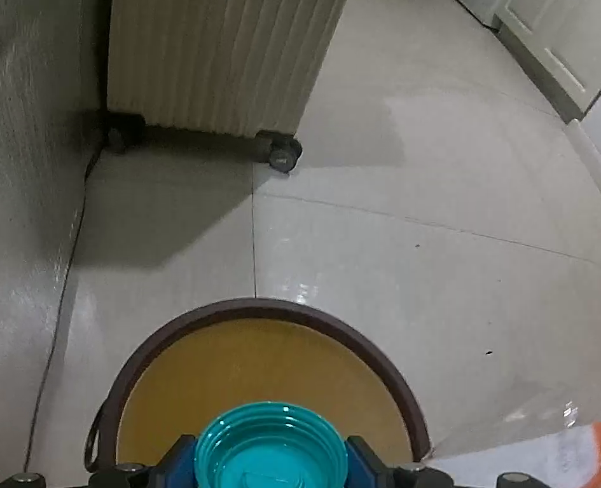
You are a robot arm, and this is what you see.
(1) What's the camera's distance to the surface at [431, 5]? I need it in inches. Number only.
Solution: 85.3
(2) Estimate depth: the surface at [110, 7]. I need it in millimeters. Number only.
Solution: 682
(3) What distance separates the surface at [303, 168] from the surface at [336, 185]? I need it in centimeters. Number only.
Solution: 7.3
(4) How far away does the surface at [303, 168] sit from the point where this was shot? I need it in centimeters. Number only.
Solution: 94.5
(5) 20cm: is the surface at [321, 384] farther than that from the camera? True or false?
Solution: true
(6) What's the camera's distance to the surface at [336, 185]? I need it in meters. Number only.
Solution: 0.939
